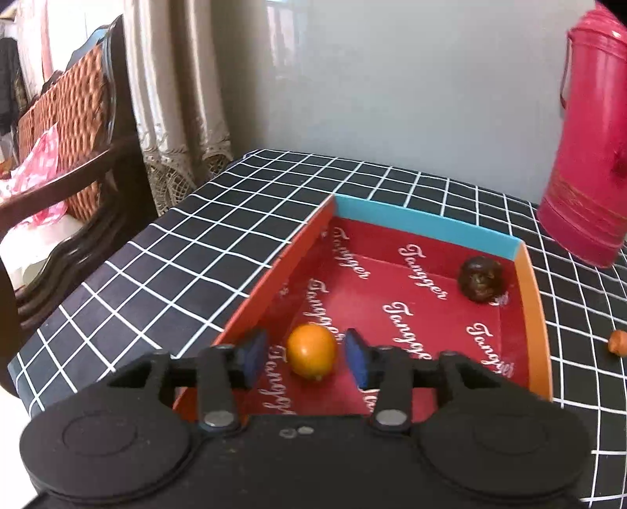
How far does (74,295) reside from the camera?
0.794 ft

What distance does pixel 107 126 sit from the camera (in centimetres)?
49.9

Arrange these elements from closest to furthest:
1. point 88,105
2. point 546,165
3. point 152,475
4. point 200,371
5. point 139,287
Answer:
point 152,475
point 200,371
point 139,287
point 546,165
point 88,105

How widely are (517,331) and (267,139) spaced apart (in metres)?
0.536

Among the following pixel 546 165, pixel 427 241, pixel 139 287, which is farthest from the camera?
pixel 546 165

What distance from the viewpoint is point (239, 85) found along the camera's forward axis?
0.490m

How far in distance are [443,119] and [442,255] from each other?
0.911 ft

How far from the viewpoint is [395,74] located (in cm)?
36.6

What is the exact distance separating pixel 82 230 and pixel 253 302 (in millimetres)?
618

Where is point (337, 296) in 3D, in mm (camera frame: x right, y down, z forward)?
(23, 25, 230)

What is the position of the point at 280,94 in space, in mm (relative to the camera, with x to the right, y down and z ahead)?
(-50, -315, 471)

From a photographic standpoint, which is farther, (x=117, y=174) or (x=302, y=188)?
(x=117, y=174)

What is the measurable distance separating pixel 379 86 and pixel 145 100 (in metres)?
0.414

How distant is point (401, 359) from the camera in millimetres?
91

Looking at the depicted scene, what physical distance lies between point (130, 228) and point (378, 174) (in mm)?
566

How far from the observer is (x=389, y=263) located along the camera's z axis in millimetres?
255

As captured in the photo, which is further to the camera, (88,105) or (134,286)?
(88,105)

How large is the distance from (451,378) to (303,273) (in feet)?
0.493

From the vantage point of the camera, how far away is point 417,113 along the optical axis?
15.31 inches

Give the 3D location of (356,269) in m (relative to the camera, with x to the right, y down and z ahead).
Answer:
(0.042, 0.004, 0.252)

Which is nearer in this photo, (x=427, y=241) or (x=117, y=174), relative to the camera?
(x=427, y=241)

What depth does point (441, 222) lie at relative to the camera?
0.702ft

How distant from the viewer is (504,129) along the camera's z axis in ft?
1.089
